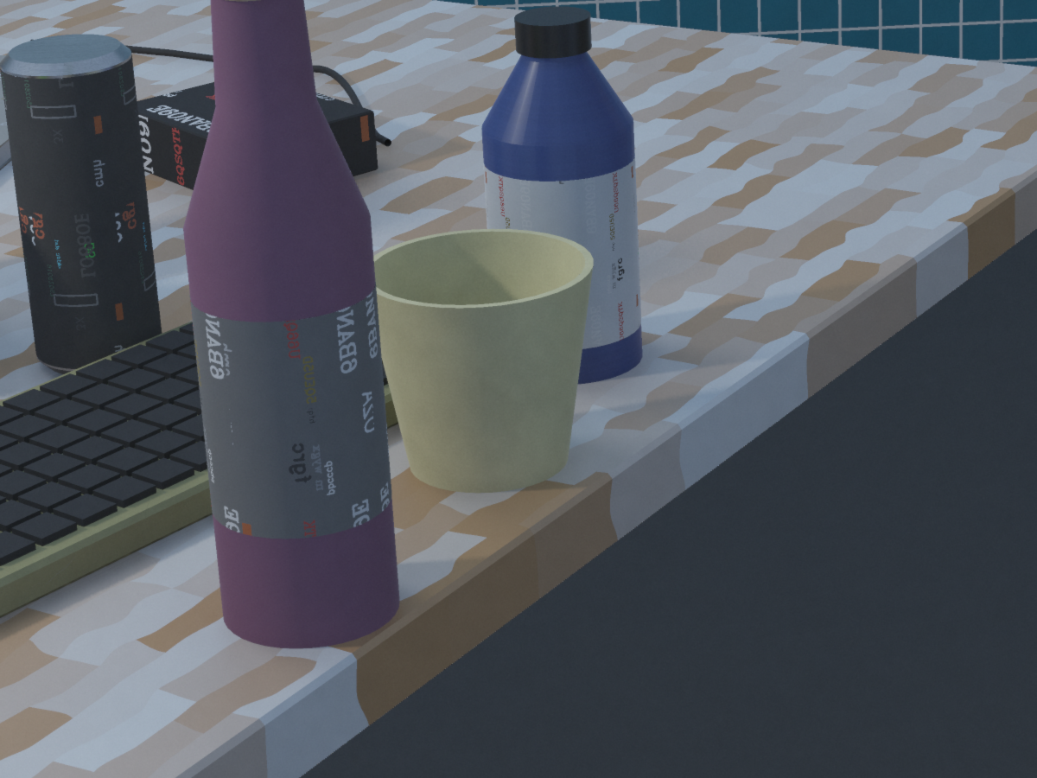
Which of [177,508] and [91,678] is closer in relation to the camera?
[91,678]

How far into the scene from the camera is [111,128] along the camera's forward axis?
1.11 m

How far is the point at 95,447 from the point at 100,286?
0.12 m

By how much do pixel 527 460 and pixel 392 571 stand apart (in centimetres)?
10.7

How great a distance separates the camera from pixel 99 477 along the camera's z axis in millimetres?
1008

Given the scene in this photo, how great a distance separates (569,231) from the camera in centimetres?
108.8

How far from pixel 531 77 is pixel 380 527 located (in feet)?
0.80

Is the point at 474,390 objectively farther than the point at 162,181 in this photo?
No

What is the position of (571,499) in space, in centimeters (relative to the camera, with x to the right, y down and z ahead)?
(1.9, 4.0, 101.0)

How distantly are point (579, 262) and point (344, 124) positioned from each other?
0.37m

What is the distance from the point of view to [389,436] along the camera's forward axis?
1074mm

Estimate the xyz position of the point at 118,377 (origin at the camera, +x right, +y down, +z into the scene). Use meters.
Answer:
(-0.159, -0.005, 1.100)

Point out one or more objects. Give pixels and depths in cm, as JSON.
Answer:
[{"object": "bottle", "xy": [570, 174], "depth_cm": 108.0}, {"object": "can", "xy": [80, 197], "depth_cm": 111.5}]

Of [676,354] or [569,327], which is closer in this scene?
[569,327]

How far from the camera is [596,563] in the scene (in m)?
2.56

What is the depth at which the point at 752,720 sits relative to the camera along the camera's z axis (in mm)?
2266

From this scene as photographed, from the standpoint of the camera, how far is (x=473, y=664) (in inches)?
93.81

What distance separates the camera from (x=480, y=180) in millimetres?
1368
